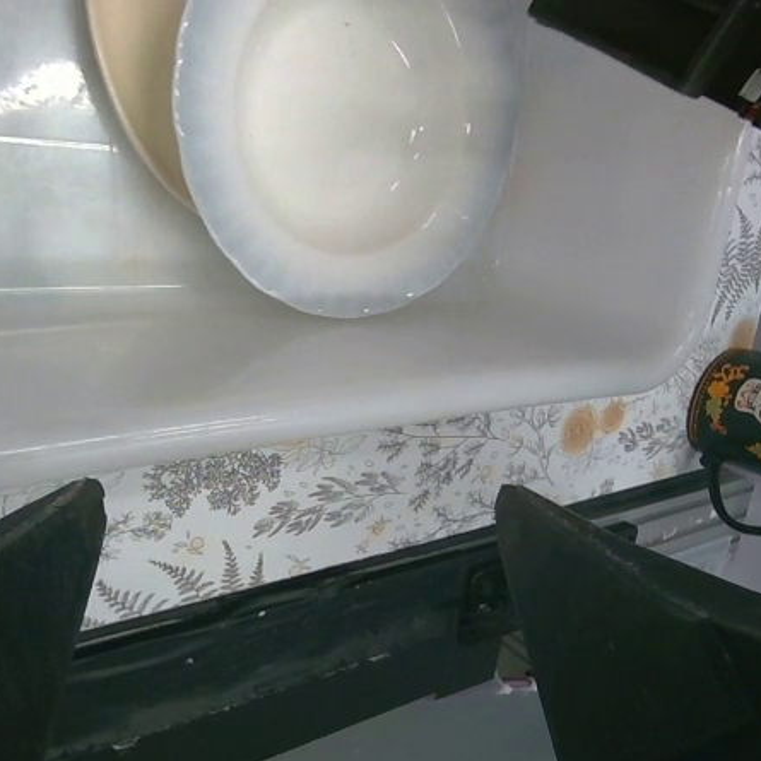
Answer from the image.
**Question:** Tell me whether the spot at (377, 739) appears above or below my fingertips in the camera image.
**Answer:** Below.

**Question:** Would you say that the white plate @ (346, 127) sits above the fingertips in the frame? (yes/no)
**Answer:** Yes.

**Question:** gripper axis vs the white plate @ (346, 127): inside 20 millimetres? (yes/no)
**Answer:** No.

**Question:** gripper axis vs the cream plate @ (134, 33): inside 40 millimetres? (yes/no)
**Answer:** No.

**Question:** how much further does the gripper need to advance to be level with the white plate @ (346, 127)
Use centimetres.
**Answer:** 24.0 centimetres.

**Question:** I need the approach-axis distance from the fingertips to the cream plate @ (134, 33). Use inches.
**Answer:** 8.4 inches.

